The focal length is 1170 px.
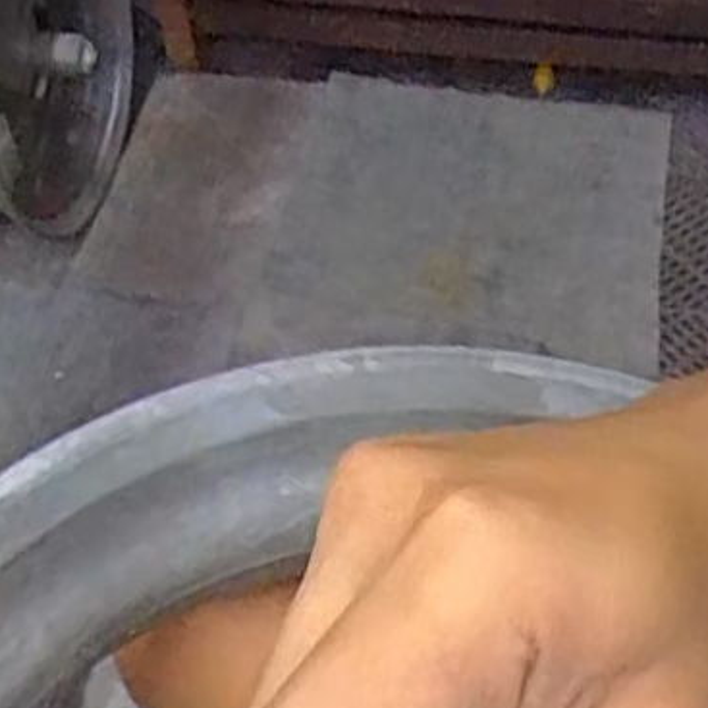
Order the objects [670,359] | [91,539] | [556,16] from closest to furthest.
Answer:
[91,539]
[670,359]
[556,16]

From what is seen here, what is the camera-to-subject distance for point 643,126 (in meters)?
1.299

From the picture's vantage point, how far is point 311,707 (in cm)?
17.2

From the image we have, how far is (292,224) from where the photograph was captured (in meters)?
1.212

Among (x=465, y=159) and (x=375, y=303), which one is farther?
(x=465, y=159)

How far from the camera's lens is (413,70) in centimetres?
138.7

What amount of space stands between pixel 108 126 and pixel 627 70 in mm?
586

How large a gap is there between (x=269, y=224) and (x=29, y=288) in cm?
24.6

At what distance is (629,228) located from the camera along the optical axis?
1.183 meters

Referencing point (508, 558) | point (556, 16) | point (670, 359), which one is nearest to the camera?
point (508, 558)

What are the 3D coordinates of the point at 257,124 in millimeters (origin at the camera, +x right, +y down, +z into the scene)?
(-107, -255, 1287)

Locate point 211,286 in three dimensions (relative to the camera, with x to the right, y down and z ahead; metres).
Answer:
(-0.142, -0.068, 1.172)

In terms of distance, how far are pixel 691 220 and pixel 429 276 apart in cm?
28.2

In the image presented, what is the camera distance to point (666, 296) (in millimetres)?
1140

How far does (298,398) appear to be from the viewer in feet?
1.107

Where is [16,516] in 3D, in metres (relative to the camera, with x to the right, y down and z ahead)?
(-0.085, 0.041, 0.305)

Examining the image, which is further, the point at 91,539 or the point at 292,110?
the point at 292,110

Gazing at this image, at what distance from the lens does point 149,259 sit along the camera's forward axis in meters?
1.178

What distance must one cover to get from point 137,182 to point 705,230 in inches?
23.24

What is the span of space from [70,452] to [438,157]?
1.029m

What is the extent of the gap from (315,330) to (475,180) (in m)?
0.273

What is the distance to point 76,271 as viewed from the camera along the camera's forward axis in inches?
46.26
